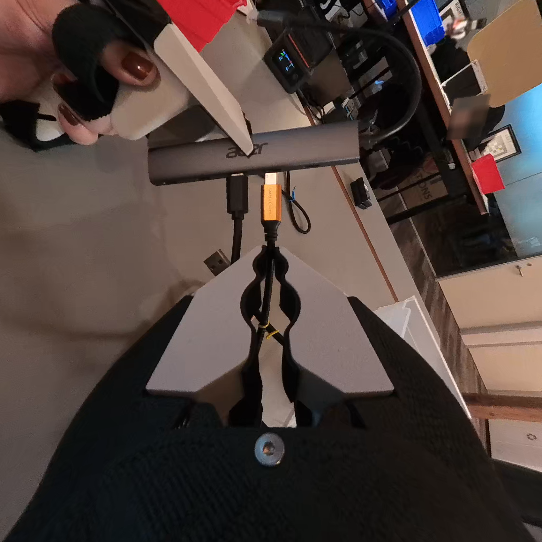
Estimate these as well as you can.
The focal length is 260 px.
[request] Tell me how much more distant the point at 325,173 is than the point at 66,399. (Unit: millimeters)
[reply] 338 mm
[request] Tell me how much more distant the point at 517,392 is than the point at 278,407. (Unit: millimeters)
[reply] 3629 mm
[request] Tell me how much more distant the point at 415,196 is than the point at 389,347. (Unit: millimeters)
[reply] 3551 mm
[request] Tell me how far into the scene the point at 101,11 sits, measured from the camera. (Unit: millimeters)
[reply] 119 mm
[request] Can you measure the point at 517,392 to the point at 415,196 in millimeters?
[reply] 3365 mm
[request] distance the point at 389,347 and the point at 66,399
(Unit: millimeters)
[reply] 187 mm
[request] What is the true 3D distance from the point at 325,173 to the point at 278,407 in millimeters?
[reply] 413 mm
